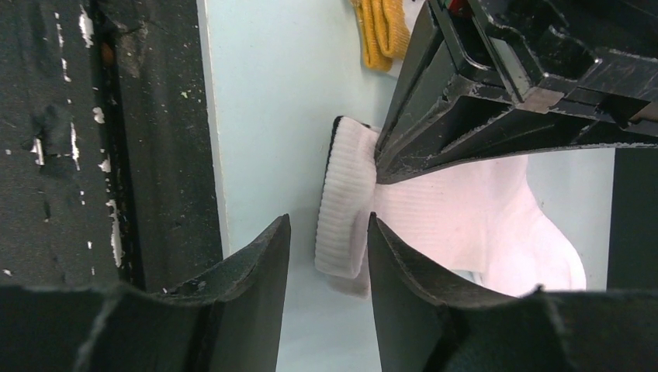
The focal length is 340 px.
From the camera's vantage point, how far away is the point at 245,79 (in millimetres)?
148

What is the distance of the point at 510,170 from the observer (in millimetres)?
229

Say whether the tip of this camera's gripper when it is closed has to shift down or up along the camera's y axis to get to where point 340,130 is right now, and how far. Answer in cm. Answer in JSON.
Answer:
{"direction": "up", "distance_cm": 4.4}

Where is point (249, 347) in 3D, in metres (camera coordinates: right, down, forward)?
(-0.018, 0.035, 0.072)

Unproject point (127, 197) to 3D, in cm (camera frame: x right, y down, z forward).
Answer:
(-8.2, 0.4, 13.3)

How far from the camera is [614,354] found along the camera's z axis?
3.0cm

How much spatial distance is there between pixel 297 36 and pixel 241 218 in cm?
9.0

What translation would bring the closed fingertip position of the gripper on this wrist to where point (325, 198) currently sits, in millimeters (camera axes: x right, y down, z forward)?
(-1, -11, 13)

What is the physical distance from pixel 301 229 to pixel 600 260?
327mm

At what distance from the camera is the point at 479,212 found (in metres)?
0.220

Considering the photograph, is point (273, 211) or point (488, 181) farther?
point (488, 181)

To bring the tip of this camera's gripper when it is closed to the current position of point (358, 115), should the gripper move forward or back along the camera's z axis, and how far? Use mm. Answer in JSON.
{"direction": "forward", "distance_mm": 28}

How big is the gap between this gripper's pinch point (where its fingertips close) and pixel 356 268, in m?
0.028

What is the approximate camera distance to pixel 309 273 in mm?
167

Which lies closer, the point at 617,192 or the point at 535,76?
the point at 535,76

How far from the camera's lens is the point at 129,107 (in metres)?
0.133

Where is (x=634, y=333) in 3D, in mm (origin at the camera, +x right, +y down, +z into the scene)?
(29, 14, 31)

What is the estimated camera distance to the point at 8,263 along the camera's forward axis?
0.109 m

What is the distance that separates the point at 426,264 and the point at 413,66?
0.078 m

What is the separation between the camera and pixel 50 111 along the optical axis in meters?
0.113

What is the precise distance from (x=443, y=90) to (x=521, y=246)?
192 mm

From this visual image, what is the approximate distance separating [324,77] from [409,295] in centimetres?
12.4

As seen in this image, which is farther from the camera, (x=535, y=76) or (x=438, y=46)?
(x=438, y=46)

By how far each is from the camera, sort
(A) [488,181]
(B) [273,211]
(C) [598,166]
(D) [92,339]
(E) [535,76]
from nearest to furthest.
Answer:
(D) [92,339]
(E) [535,76]
(B) [273,211]
(A) [488,181]
(C) [598,166]

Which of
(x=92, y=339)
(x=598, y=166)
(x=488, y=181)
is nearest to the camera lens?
(x=92, y=339)

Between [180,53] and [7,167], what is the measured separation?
2.86 inches

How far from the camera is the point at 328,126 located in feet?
0.555
